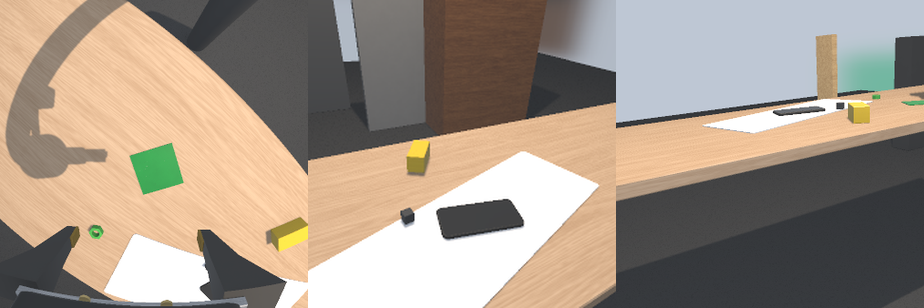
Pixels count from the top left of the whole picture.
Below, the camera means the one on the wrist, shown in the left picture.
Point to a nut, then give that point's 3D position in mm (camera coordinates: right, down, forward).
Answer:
[95, 234], at (-123, 169, 457)

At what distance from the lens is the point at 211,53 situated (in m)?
0.939

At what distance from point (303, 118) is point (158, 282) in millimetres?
1019

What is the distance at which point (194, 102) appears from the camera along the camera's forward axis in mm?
399

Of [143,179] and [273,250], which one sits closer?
[143,179]

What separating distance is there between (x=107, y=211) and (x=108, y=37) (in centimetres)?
33.1

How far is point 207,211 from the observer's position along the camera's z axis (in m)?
0.450

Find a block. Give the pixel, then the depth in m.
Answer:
[290,234], 0.420 m

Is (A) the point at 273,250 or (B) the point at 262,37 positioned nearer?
(A) the point at 273,250

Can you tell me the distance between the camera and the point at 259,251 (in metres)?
0.478

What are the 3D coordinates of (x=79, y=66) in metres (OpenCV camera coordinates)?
(-0.135, -0.158, 0.383)

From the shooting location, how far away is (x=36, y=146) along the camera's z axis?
418mm

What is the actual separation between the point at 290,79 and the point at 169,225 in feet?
3.118

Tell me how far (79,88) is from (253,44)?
88.2 cm

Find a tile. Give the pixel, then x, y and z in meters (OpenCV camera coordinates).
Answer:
(157, 169), at (0.006, 0.028, 0.426)

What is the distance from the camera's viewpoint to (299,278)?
1.669 feet

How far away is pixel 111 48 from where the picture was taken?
1.234ft

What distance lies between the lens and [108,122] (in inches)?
16.06

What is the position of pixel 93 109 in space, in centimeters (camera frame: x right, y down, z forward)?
(-10.8, -7.9, 40.2)
